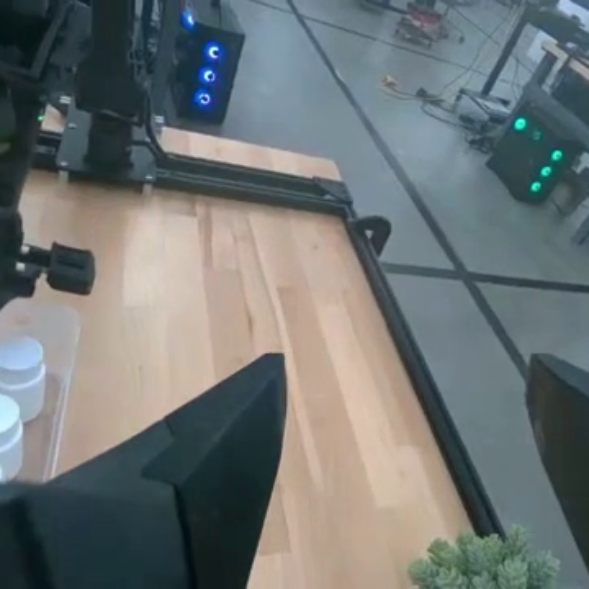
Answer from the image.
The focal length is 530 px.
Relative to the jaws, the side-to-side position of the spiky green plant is 8 cm to the right.
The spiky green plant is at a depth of 38 cm.
